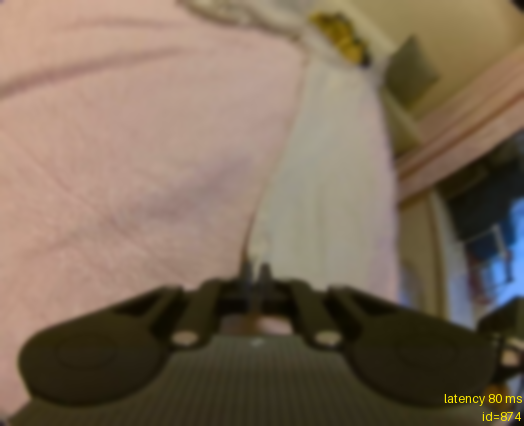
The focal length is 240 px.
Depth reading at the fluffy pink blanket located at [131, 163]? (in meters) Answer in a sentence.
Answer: Relative to the camera, the fluffy pink blanket located at [131, 163] sits at a depth of 0.156 meters.
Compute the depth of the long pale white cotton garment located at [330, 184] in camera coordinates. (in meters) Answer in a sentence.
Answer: The distance from the camera to the long pale white cotton garment located at [330, 184] is 0.292 meters.
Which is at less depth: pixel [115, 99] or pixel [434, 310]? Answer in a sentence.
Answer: Comparing pixel [115, 99] and pixel [434, 310], the smaller distance from the camera belongs to pixel [115, 99].
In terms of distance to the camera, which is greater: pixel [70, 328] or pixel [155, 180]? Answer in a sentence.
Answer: Of pixel [70, 328] and pixel [155, 180], the camera is farther from pixel [155, 180].
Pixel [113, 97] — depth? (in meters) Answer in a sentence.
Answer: From the lens, pixel [113, 97] is about 0.164 meters away.
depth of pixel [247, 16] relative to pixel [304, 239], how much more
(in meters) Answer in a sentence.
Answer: The additional distance from the camera to pixel [247, 16], beyond pixel [304, 239], is 0.142 meters.
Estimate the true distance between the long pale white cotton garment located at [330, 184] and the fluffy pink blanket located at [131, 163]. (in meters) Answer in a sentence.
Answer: From the long pale white cotton garment located at [330, 184] to the fluffy pink blanket located at [131, 163] it is 0.226 meters.
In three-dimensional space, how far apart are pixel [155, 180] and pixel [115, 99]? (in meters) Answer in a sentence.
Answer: The estimated distance from pixel [115, 99] to pixel [155, 180] is 0.092 meters.
